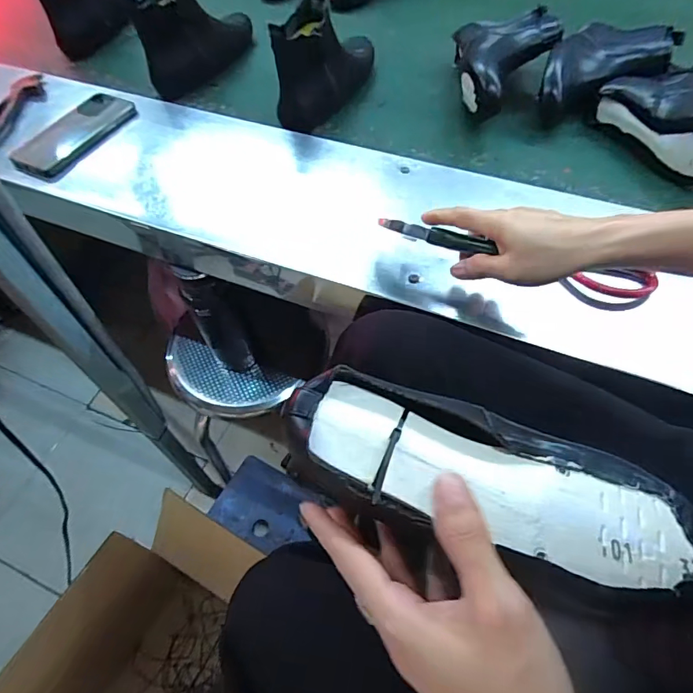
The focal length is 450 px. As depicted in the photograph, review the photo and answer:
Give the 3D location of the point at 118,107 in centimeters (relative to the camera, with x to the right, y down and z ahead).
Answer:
(-33.0, -34.6, 65.7)

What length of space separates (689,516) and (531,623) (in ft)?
0.426

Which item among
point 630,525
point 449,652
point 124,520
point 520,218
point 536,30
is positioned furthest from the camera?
point 124,520

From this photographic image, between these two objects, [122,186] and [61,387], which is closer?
[122,186]

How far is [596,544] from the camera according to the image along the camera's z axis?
224mm

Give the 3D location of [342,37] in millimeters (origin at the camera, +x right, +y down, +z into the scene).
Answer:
(-7, -486, 719)

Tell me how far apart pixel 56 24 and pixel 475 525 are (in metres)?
1.018

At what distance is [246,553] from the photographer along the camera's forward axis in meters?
0.717

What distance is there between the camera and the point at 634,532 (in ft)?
0.754

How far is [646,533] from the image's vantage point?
0.756 feet

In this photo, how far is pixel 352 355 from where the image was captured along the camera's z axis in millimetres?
458

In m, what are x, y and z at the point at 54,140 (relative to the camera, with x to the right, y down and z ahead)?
(-0.398, -0.280, 0.615)

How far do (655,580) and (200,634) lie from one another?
0.984 meters

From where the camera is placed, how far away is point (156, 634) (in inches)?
36.60

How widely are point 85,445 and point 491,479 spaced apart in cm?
116.5

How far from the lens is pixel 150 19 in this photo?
2.107 feet

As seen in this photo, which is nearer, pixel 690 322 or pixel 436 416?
pixel 436 416

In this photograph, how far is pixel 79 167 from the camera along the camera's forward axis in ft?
1.953

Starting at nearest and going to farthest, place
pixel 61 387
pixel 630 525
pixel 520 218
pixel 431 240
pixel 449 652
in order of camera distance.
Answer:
1. pixel 449 652
2. pixel 630 525
3. pixel 520 218
4. pixel 431 240
5. pixel 61 387

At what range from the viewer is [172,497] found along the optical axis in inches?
29.92

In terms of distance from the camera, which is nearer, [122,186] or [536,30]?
[122,186]

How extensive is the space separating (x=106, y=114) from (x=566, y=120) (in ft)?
2.181

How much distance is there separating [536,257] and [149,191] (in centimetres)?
47.4
